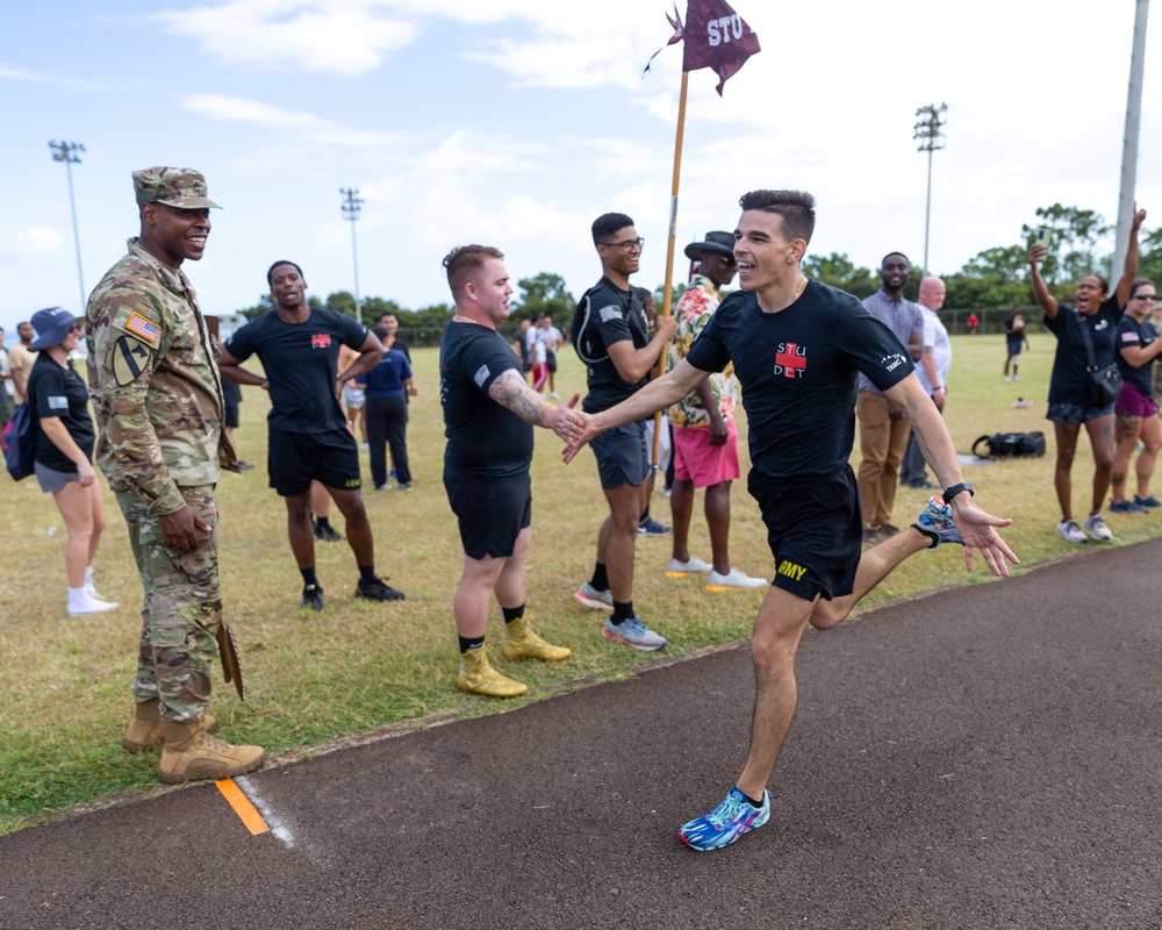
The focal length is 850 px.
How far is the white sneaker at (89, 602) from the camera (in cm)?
578.5
